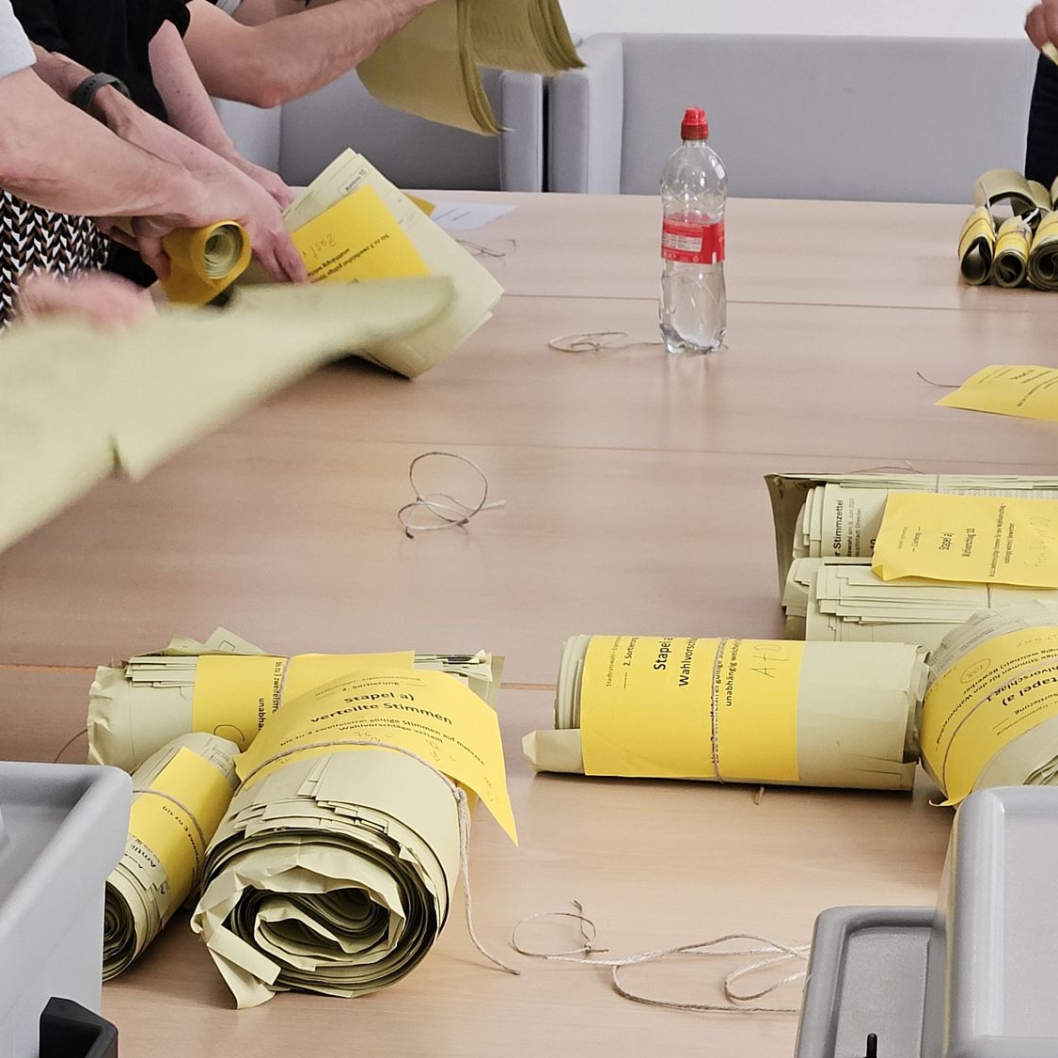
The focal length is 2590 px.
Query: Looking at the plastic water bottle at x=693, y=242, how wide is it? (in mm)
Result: My estimate is 56 mm.
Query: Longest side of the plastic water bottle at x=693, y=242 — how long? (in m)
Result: 0.23 m or so.
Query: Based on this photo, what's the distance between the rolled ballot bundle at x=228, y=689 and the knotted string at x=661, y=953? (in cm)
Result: They're about 32 cm apart.
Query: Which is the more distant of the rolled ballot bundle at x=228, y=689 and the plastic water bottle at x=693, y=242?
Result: My answer is the plastic water bottle.
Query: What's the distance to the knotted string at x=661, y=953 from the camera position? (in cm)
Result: Somewhere near 134 cm.
